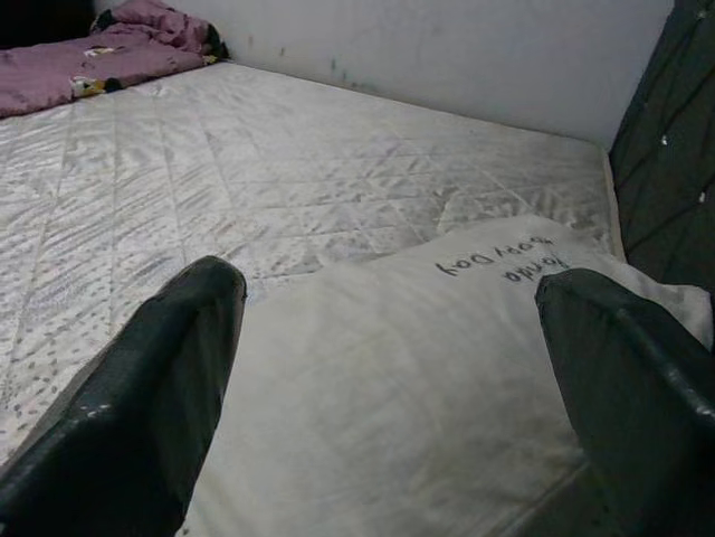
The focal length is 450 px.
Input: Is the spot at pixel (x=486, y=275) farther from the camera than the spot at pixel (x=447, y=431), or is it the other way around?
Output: The spot at pixel (x=486, y=275)
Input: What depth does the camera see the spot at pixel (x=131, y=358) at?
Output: 62 mm
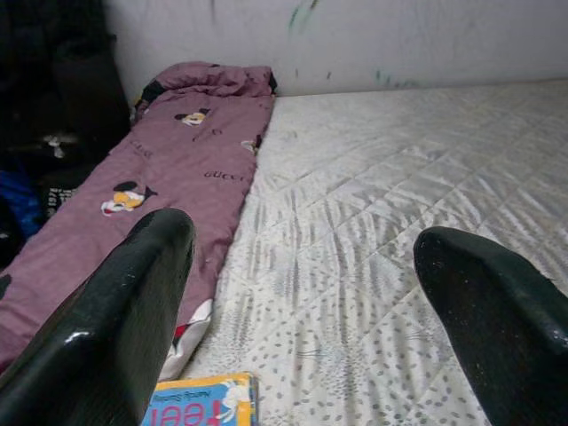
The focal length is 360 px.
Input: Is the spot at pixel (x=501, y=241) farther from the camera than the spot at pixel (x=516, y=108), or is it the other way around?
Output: The spot at pixel (x=516, y=108)
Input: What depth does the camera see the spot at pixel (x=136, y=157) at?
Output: 952 mm
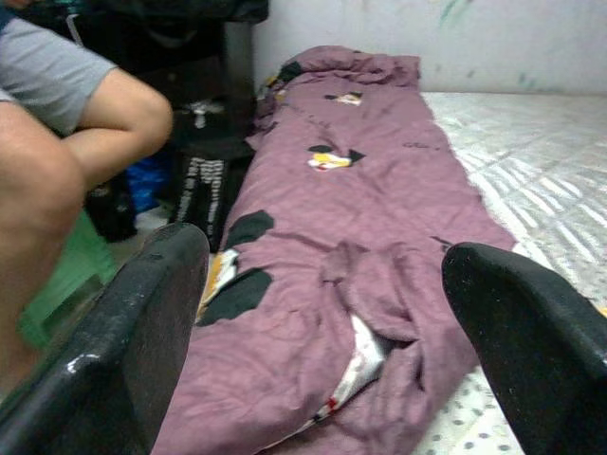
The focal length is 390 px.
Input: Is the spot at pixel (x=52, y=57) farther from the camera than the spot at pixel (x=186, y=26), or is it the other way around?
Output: The spot at pixel (x=186, y=26)
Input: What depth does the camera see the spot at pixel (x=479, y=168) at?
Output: 810 mm
